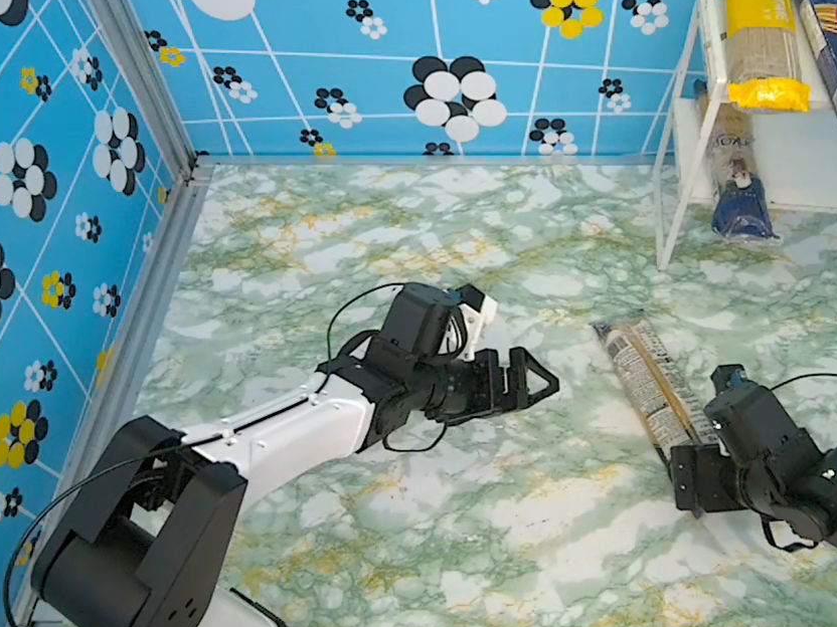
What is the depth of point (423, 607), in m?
0.81
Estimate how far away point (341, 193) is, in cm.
118.8
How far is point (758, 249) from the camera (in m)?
1.11
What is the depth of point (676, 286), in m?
1.07
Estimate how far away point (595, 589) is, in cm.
81.4
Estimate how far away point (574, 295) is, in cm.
106.3
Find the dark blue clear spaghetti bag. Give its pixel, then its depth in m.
(742, 206), 0.900 m
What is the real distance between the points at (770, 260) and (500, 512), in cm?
54.0
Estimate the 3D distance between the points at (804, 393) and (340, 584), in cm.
61.6
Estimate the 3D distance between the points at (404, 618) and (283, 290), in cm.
47.5
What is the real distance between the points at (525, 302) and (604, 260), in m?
0.14
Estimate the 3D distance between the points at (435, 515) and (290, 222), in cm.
51.2
